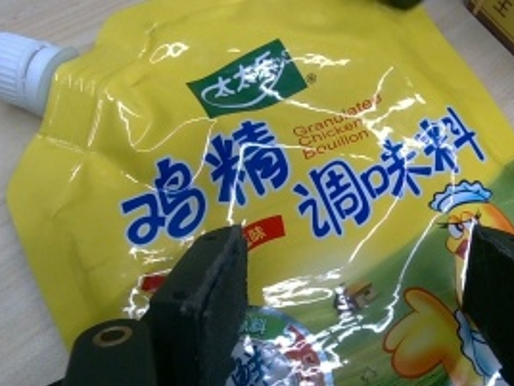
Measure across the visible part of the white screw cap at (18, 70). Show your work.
Actual size ≈ 1.9 cm
Endpoints: (7, 100), (31, 39)
Apparent size = √((31 - 7)² + (100 - 39)²) = 66 px
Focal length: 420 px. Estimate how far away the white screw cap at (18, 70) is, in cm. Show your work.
Distance = focal length × actual size / apparent size = 420 × 1.9 / 66 = 12.1 cm
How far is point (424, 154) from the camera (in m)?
0.123
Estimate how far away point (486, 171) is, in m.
0.123
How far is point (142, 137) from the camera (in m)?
0.119
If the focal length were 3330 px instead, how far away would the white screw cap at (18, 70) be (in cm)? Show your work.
Distance = focal length × actual size / apparent size = 3330 × 1.9 / 66 = 95.9 cm
